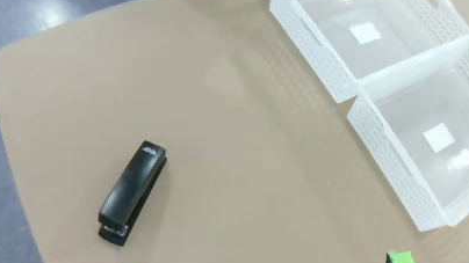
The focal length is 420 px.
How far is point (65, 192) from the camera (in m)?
0.47
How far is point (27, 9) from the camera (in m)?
1.69
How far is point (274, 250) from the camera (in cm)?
48.7
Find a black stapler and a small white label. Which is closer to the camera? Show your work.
Black stapler: at (123, 205), depth ≈ 42.2 cm
Small white label: at (438, 136), depth ≈ 59.2 cm
Compare the depths: 42.2 < 59.2
Closer: black stapler
